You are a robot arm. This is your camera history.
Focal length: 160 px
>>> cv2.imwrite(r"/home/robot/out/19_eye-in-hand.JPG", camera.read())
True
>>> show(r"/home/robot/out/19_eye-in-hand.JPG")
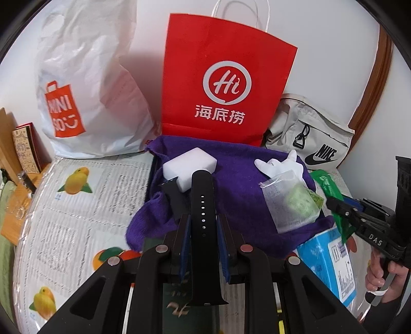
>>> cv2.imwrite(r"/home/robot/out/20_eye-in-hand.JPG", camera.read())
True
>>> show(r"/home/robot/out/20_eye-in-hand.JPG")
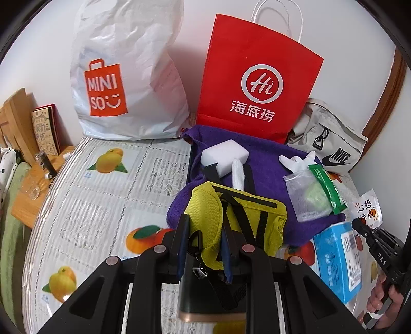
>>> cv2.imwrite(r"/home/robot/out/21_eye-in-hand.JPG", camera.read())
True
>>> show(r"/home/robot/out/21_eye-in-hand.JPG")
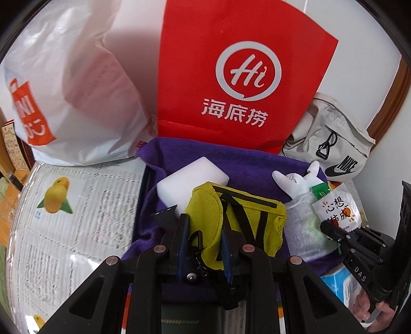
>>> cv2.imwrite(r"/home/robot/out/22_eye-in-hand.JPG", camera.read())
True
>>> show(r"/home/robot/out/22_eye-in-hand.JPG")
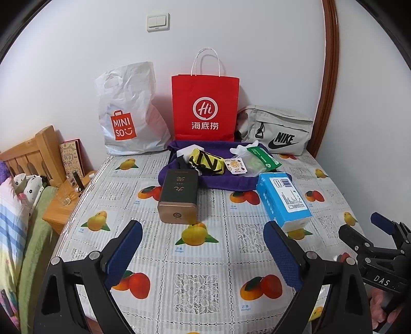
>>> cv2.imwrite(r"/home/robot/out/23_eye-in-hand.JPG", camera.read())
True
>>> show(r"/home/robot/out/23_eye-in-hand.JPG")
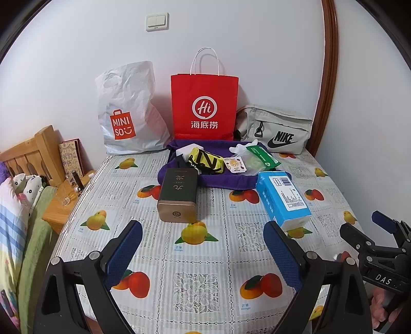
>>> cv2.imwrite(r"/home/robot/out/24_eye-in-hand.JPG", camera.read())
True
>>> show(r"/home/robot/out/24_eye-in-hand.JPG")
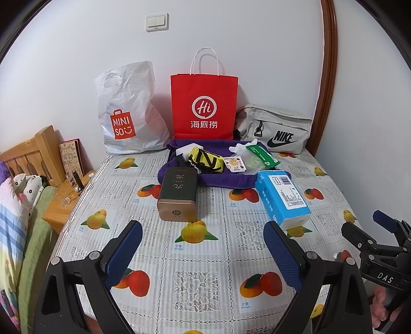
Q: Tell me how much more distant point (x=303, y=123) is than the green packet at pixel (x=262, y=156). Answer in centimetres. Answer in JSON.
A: {"value_cm": 9.1}
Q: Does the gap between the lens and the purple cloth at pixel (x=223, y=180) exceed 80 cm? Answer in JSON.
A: {"value": false}
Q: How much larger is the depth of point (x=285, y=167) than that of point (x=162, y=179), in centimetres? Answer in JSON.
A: {"value_cm": 11.5}
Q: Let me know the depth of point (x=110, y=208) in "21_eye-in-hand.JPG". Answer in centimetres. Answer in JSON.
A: {"value_cm": 18.5}
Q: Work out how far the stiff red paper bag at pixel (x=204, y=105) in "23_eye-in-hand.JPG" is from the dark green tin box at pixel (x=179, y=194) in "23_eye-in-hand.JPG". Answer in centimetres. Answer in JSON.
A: {"value_cm": 34.1}
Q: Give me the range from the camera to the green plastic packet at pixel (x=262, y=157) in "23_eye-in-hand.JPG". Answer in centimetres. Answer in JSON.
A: {"value_cm": 46.6}
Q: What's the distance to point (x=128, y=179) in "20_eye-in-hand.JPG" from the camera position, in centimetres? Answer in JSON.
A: {"value_cm": 25.1}
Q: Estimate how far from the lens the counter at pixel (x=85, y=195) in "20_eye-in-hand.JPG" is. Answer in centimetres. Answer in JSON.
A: {"value_cm": 21.3}
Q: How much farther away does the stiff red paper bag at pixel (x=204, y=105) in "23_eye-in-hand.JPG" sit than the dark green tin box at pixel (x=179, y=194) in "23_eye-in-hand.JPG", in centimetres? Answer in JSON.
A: {"value_cm": 18.0}
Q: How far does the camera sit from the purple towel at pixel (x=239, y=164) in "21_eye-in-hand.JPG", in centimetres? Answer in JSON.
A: {"value_cm": 25.9}
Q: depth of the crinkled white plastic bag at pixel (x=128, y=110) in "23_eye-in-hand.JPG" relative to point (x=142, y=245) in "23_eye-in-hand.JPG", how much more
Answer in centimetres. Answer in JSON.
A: {"value_cm": 13.0}
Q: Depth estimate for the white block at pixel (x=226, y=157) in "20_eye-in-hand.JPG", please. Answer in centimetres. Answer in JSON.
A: {"value_cm": 26.5}
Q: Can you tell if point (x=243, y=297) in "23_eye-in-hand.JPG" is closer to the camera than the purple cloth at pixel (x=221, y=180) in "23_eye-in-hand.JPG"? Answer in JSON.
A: {"value": true}
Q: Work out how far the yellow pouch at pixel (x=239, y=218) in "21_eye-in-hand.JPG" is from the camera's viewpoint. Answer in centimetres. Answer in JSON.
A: {"value_cm": 13.3}
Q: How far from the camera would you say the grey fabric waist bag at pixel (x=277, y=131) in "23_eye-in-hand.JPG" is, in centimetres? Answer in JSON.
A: {"value_cm": 54.8}
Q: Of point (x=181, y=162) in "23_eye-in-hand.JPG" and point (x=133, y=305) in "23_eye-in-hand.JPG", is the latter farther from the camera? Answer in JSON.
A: {"value": false}
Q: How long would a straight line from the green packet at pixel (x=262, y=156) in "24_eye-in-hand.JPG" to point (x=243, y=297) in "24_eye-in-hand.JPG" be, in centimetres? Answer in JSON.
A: {"value_cm": 39.7}
